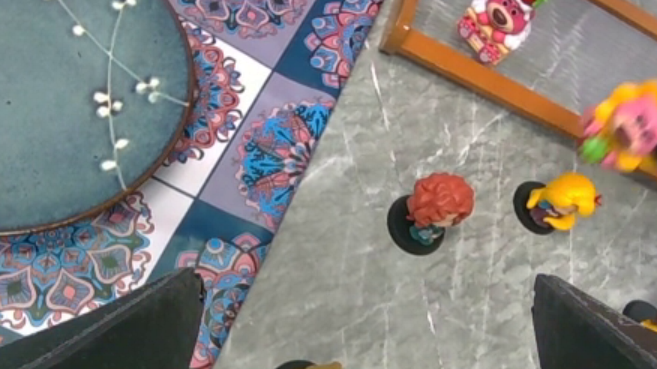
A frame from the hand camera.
Question: What distance lies between the dark teal plate at [17, 155] and the tips of the gripper? Report lengths in m. Tell me briefly.
Answer: 0.284 meters.

Question: What's the forward offset of the red-haired toy at [440, 203] from the fingertips along the tool axis? Report lengths in m. Tell me briefly.
Answer: 0.173 meters along the approach axis.

Question: Where does the red-haired toy at [440, 203] sit, left or right, with respect to the gripper? Tell me briefly.
Answer: Right.

